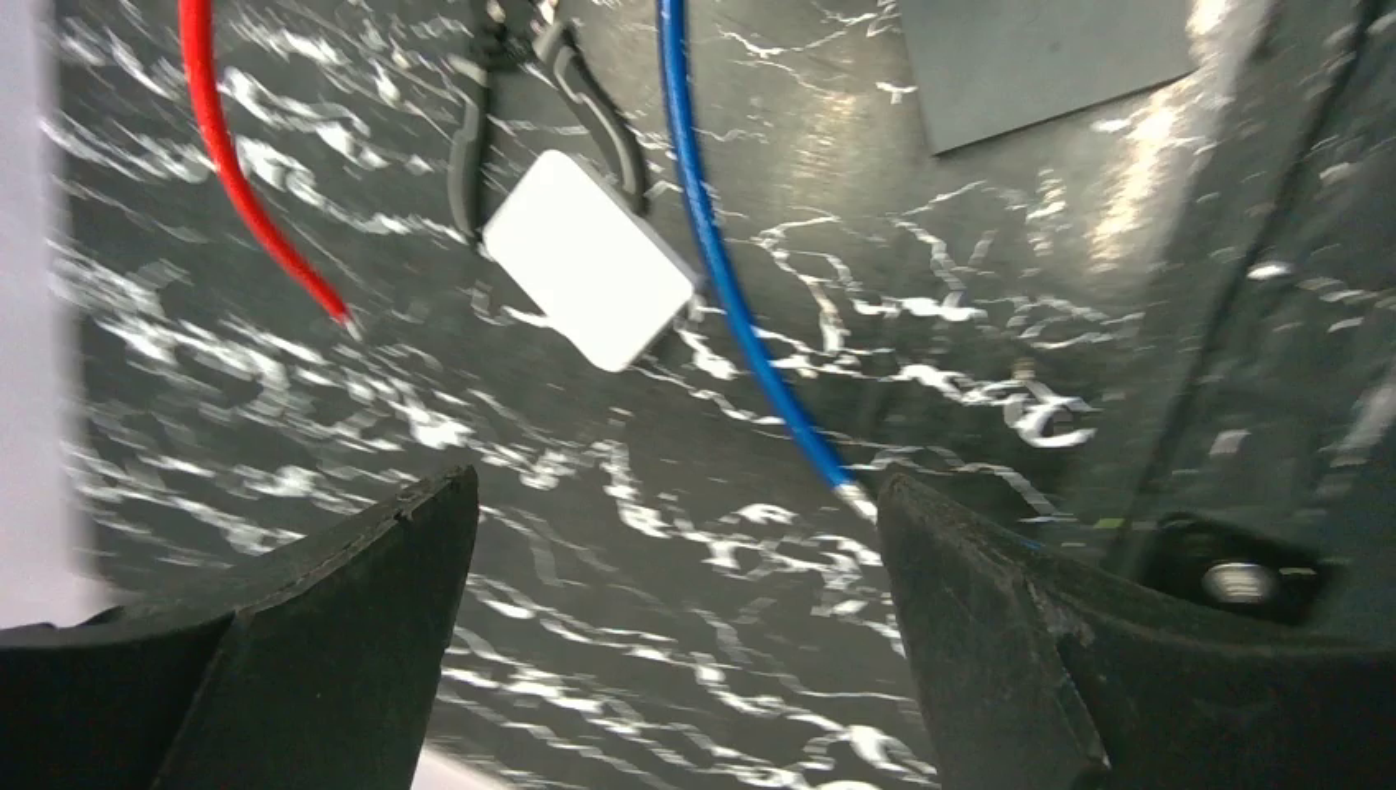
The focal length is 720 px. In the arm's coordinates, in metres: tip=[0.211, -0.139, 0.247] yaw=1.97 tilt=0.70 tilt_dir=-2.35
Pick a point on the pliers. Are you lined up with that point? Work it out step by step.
Pliers: pixel (501, 50)
Spot straight below the gripper: (818, 332)
Error right in the picture ~ -0.172 m
Error up in the picture ~ 0.144 m
Picture right, in the arm's axes = (cos(yaw), sin(yaw)) = (cos(1.97), sin(1.97)) = (-0.389, 0.921)
Picture up, in the arm's axes = (-sin(yaw), cos(yaw)) = (-0.921, -0.389)
Move = error right * picture right + error up * picture up = -0.172 * (-0.389, 0.921) + 0.144 * (-0.921, -0.389) = (-0.066, -0.214) m
Target = tip + move = (0.211, -0.139) + (-0.066, -0.214) = (0.145, -0.353) m
Length of the move = sqrt((-0.066)**2 + (-0.214)**2) = 0.224 m
Lined up (within 0.02 m)? 0.224 >= 0.02, so no
